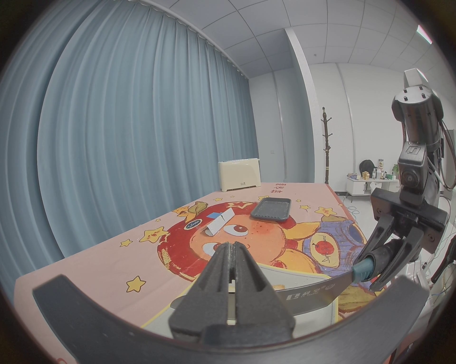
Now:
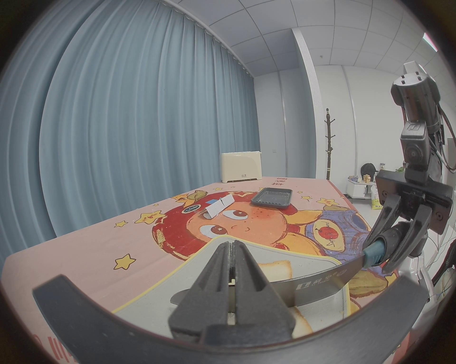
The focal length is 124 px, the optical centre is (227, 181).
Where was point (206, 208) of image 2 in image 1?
[208, 224]
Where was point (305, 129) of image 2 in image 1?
[302, 128]
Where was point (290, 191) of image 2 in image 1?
[289, 201]
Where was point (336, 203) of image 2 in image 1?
[334, 213]
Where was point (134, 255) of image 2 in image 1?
[143, 277]
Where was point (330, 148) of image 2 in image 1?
[328, 147]
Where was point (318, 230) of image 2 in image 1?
[315, 245]
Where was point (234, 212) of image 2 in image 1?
[235, 228]
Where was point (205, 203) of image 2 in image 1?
[206, 217]
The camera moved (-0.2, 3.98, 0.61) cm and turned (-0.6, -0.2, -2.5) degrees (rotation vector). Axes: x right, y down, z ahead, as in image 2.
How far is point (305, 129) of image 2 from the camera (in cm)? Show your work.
In image 1: (302, 128)
Lens distortion: too large to triangulate
Estimated depth: about 220.8 cm
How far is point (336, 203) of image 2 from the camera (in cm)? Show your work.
In image 1: (334, 213)
Lens distortion: too large to triangulate
Estimated depth: about 28.1 cm
